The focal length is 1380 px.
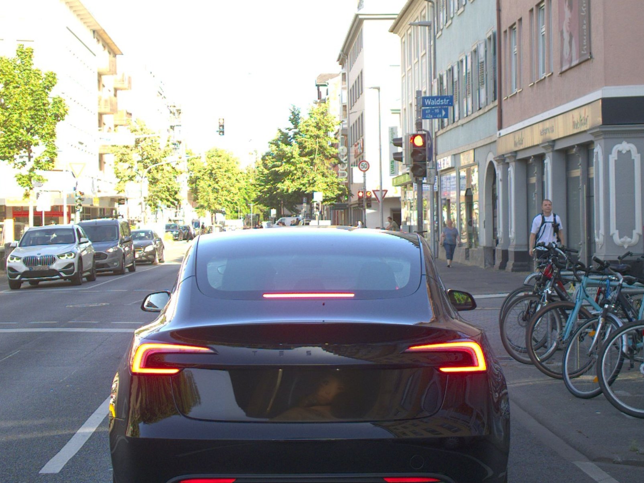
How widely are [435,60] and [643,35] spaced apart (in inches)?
1309

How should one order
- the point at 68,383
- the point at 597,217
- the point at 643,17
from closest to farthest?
the point at 68,383
the point at 643,17
the point at 597,217

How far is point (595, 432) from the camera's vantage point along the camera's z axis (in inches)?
382

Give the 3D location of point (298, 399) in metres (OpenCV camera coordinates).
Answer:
(-0.10, 0.65, 5.72)

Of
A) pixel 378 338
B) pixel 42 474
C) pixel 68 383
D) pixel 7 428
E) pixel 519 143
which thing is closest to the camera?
pixel 378 338

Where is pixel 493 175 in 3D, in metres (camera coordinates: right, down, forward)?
(5.42, -2.08, 43.64)

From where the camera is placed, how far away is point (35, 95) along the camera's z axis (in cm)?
4452

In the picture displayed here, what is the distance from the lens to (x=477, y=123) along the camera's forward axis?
46.9 metres

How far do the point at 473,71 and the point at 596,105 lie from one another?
63.7 feet

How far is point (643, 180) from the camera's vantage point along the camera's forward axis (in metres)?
27.1

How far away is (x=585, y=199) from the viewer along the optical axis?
32368 mm

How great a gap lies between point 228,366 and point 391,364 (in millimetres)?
691

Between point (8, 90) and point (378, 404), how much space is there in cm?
4096

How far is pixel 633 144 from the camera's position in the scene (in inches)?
1069

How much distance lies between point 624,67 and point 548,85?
7125mm

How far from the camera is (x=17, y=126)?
4492 cm

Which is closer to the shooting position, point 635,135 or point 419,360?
point 419,360

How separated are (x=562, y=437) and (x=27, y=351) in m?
8.16

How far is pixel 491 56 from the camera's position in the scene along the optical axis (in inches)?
1690

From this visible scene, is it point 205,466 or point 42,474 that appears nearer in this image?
point 205,466

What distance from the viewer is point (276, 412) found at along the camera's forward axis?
18.8 ft

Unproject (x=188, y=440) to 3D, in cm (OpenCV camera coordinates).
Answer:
(-55, 81, 564)

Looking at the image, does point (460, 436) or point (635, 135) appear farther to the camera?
point (635, 135)
